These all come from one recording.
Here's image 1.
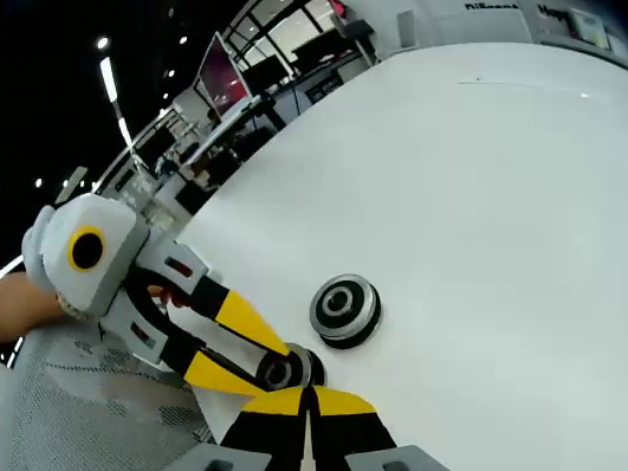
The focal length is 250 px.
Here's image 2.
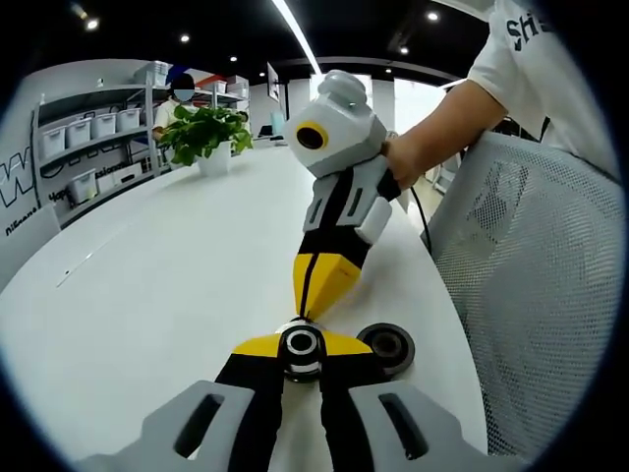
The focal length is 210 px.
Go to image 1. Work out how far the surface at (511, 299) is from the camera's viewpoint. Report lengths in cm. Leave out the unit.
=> 10.1
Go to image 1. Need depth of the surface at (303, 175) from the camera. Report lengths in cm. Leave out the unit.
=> 34.6
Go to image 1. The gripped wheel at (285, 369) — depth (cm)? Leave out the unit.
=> 12.7
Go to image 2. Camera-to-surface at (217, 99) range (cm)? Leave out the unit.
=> 306.2
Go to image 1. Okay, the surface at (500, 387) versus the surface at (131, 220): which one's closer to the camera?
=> surface at (500, 387)
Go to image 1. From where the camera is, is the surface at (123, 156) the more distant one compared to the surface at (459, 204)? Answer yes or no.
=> yes
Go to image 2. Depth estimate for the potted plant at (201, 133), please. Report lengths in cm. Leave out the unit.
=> 59.3
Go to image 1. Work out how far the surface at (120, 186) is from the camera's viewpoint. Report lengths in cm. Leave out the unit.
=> 351.3
